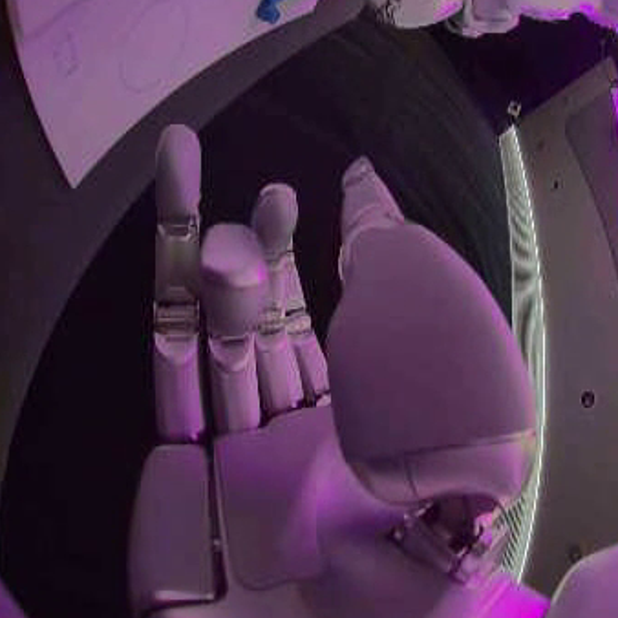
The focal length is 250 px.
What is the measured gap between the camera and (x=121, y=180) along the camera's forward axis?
0.672 feet

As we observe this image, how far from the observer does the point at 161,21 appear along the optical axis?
0.347 ft

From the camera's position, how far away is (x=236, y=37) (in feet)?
0.625

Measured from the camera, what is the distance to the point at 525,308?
1660 millimetres

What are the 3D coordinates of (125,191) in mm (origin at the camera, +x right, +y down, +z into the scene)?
(-207, -94, 219)

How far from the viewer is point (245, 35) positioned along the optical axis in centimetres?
20.0

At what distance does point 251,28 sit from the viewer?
19.7 cm

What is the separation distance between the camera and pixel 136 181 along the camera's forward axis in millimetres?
229

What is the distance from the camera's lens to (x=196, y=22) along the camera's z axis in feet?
0.438

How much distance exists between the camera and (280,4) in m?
0.203
